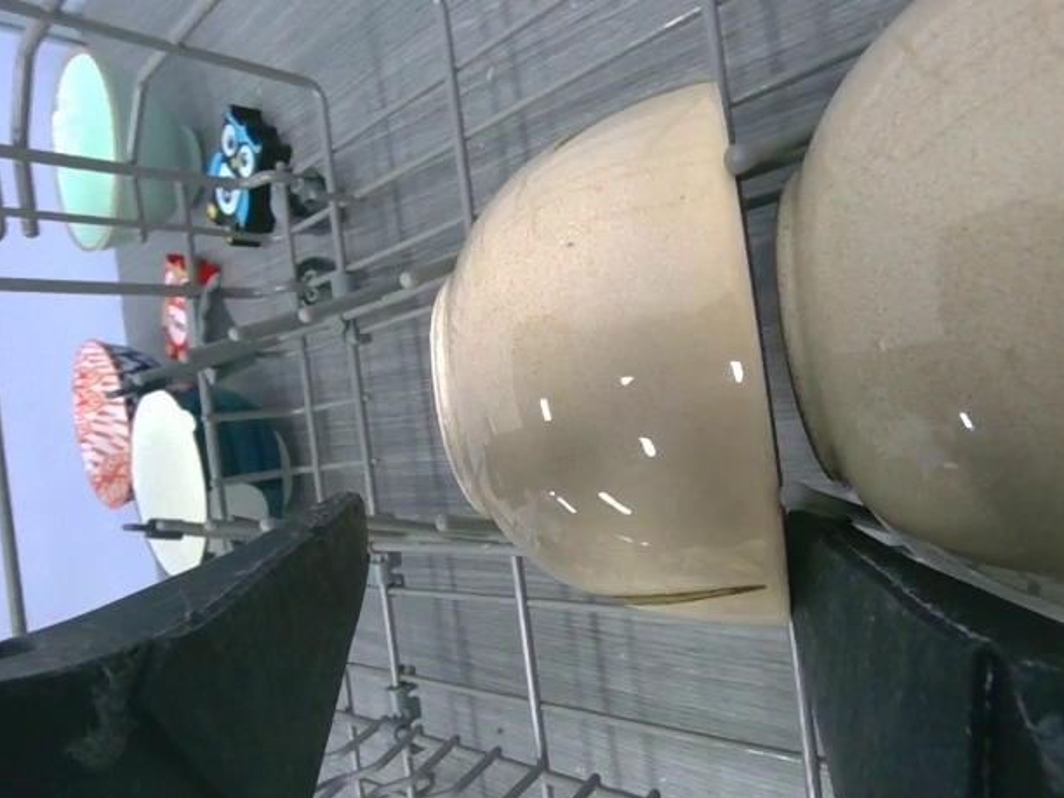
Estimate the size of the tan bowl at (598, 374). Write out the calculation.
Actual span: about 8.6 cm
Opposite edges: (564, 143), (632, 604)
Apparent span = sqrt((632 - 564)^2 + (604 - 143)^2) = 466 px
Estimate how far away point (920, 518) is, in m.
0.106
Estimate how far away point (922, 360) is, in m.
0.095
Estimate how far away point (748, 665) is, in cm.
25.8
